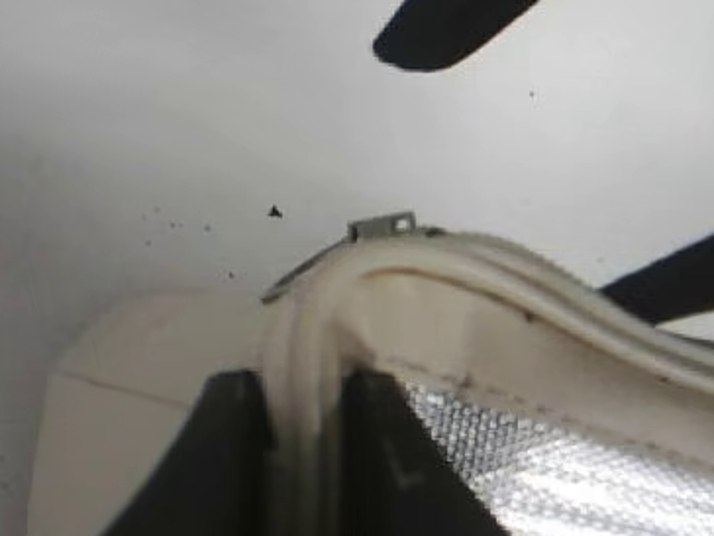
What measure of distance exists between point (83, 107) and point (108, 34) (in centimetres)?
2.1

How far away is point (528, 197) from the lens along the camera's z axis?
0.958 feet

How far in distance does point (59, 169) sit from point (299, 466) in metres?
0.16

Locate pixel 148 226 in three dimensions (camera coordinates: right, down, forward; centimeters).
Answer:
(-5.5, -1.1, 24.9)

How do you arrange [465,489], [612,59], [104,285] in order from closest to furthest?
[465,489] → [104,285] → [612,59]

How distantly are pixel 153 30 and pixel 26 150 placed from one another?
4.7cm

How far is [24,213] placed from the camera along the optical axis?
23.8 centimetres

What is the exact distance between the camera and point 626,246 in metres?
0.30

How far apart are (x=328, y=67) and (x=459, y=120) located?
43mm

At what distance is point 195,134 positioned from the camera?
256 millimetres

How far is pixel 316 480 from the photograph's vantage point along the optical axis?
0.11 m

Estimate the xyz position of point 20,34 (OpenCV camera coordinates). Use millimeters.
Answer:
(-87, -60, 240)

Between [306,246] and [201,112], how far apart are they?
1.84 inches

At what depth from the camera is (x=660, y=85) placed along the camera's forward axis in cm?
31.3

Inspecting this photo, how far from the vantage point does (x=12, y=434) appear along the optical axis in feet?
0.77

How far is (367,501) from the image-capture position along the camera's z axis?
95 millimetres

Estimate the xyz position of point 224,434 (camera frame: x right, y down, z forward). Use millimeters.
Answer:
(-14, 17, 100)

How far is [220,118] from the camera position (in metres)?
0.26

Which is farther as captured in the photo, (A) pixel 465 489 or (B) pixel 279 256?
(B) pixel 279 256

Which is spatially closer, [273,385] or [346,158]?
[273,385]

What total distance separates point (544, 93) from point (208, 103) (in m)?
0.10

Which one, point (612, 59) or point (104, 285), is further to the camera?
point (612, 59)

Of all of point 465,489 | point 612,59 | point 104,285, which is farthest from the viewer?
point 612,59
